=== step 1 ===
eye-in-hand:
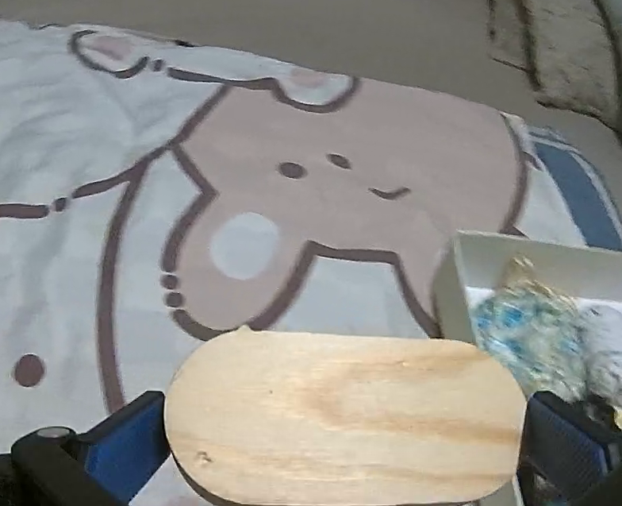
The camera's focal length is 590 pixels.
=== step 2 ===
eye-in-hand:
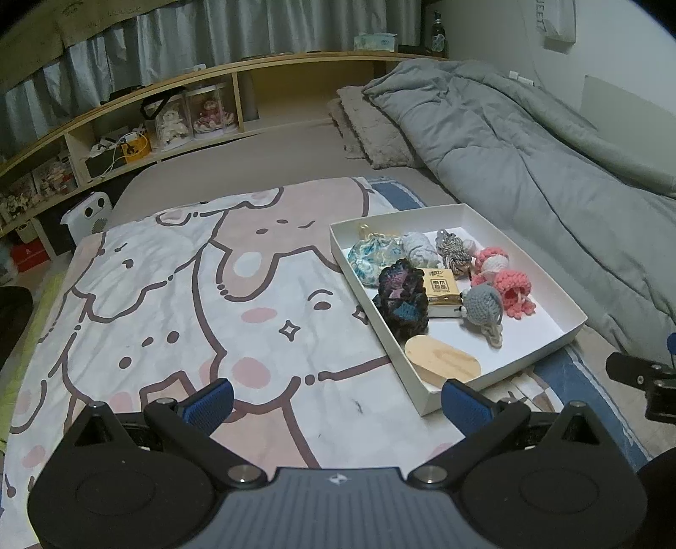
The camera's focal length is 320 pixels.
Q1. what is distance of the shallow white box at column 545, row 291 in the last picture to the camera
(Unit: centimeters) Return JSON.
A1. {"value_cm": 39.7}

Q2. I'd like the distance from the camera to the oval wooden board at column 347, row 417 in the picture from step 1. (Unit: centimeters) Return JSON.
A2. {"value_cm": 12.2}

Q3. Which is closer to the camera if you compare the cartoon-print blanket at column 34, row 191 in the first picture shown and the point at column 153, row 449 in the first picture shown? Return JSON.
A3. {"value": "point at column 153, row 449 in the first picture shown"}

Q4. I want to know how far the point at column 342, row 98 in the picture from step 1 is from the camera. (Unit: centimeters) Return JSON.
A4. {"value_cm": 56.8}

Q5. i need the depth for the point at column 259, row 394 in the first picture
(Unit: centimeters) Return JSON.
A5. {"value_cm": 12.4}

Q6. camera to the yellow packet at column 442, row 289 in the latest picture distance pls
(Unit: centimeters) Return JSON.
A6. {"value_cm": 39.8}

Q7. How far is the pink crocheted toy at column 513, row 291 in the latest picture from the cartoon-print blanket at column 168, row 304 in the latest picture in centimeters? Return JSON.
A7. {"value_cm": 50.3}

